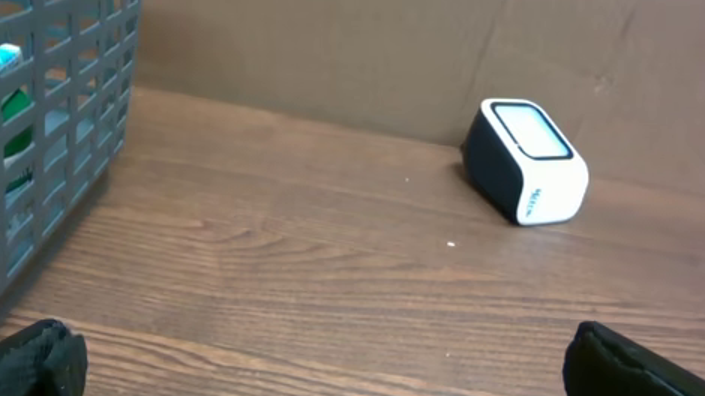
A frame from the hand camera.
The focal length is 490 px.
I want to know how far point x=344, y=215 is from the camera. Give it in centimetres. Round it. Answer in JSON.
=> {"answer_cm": 45}
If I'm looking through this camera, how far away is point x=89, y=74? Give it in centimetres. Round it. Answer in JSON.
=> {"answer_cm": 27}
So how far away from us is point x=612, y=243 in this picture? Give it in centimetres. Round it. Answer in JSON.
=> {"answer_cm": 52}
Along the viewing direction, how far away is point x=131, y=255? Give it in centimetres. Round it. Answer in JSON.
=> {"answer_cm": 34}
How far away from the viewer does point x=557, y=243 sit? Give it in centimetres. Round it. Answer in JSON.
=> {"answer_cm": 50}
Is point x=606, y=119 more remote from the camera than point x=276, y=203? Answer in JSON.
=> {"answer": true}
